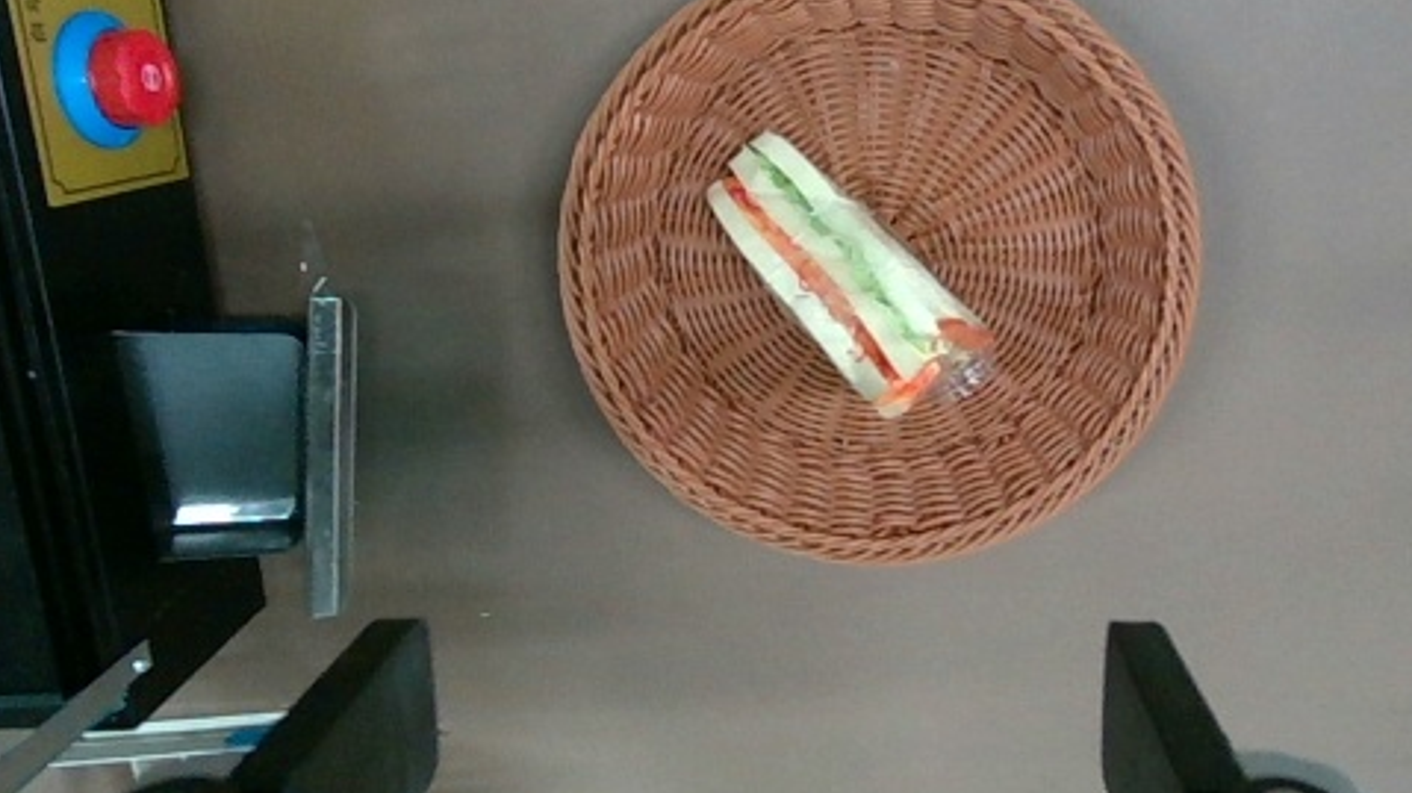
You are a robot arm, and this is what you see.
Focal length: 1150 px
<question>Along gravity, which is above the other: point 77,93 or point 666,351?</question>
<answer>It's point 77,93.</answer>
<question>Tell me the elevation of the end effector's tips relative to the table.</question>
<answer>The tips are 41.7cm up.</answer>
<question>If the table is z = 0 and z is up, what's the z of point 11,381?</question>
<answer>It's 14.6cm up.</answer>
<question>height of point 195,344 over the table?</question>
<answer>It's 7.9cm up.</answer>
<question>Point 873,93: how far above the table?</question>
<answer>Its height is 1.6cm.</answer>
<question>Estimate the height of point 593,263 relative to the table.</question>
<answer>Its height is 5.0cm.</answer>
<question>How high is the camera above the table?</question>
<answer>It's 56.2cm up.</answer>
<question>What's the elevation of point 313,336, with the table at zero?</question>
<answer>It's 8.5cm up.</answer>
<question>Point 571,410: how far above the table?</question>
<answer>It's 0.0cm up.</answer>
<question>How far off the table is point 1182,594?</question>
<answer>It's 0.0cm up.</answer>
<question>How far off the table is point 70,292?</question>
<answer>It's 11.6cm up.</answer>
